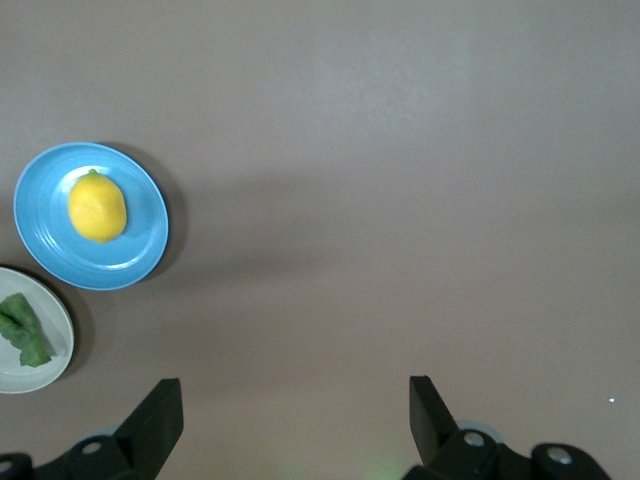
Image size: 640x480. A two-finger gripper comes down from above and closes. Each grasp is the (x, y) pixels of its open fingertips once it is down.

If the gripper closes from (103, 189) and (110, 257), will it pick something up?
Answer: No

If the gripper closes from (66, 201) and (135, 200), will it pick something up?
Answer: Yes

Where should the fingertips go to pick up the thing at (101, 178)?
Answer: [[66, 209], [136, 203]]

